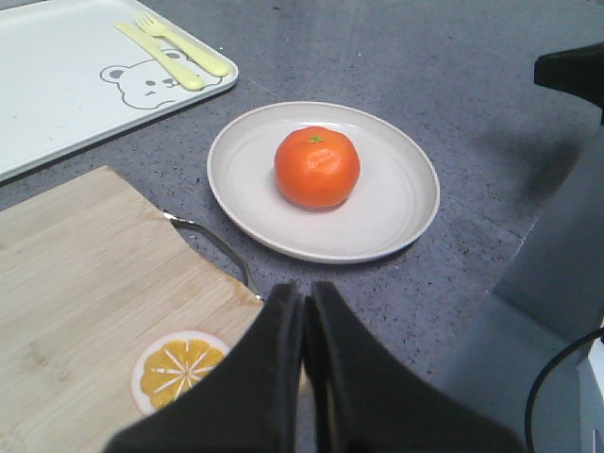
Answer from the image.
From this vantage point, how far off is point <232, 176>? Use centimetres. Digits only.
40.2
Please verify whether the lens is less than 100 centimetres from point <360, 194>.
yes
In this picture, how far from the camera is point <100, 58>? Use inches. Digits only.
20.1
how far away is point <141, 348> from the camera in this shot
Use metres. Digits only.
0.271
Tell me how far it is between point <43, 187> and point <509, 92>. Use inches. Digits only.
20.5
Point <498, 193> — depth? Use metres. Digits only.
0.439
